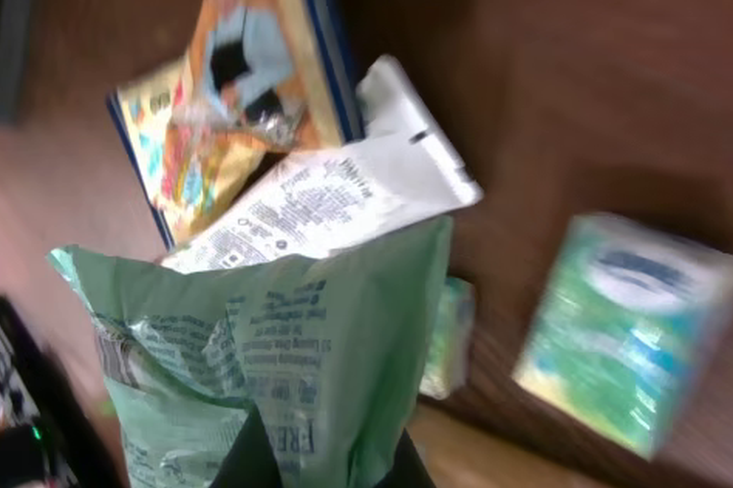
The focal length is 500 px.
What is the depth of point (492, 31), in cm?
22.6
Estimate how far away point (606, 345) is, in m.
0.176
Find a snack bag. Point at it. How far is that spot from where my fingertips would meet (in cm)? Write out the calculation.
Where the fingertips would meet: at (320, 417), depth ≈ 9.5 cm
Snack bag: at (644, 291), depth ≈ 16.7 cm
Ahead = object depth − fingertip depth = 16.7 − 9.5 = 7.2 cm
Right of the fingertips ≈ 10.8 cm
Down from the fingertips ≈ -1.5 cm
Total distance = √(ahead² + right² + down²) = √(7.2² + 10.8² + (-1.5)²) = 13.1 cm
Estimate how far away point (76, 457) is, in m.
0.478
